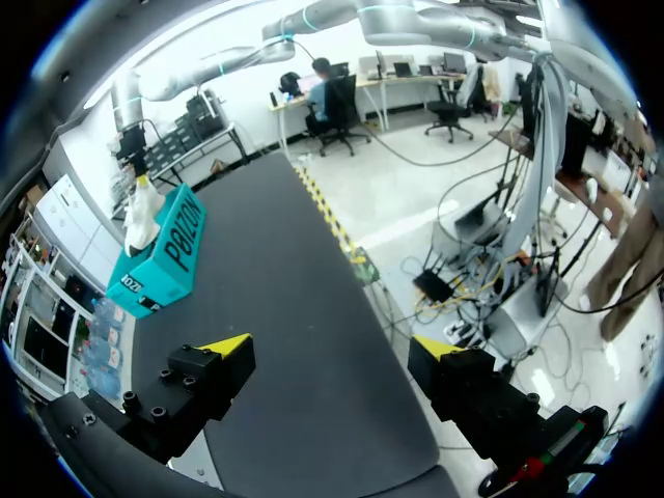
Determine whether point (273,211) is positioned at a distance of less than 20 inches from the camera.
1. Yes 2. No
2. No
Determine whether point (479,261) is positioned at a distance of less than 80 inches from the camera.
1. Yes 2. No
1. Yes
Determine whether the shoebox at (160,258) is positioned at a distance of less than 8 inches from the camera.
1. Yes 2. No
2. No
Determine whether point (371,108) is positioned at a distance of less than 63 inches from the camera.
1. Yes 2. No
2. No
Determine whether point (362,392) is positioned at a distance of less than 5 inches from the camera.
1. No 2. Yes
1. No
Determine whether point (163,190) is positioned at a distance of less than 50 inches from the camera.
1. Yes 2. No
2. No
